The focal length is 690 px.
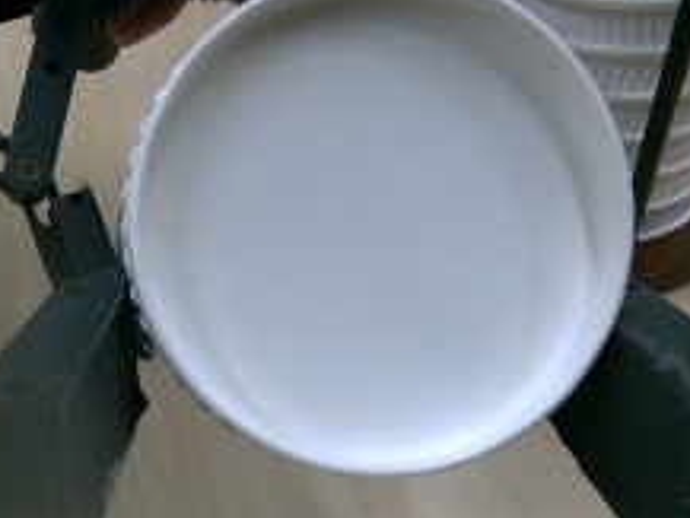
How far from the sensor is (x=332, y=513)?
0.688 ft

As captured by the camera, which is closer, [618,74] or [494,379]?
[494,379]

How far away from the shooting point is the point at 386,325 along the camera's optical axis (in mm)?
77

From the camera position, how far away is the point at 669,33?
0.660ft

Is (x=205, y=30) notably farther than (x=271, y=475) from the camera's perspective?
Yes

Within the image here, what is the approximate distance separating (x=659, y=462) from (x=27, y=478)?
6.6 cm

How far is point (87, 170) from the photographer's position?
13.71 inches

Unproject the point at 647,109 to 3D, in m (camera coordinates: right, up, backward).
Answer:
(0.091, 0.045, -0.219)

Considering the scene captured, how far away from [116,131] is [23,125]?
9.47 inches

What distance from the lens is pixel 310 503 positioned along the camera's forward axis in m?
0.212

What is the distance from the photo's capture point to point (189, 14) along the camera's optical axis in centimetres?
45.3

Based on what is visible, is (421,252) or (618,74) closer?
(421,252)

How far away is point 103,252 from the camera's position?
0.473 ft

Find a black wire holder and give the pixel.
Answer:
[688,33]

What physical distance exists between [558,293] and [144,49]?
0.403m

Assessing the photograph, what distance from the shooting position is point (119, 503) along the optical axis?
0.707 feet

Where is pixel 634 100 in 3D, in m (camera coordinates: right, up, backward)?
(0.086, 0.047, -0.216)

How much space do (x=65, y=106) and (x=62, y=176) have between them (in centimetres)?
22.1
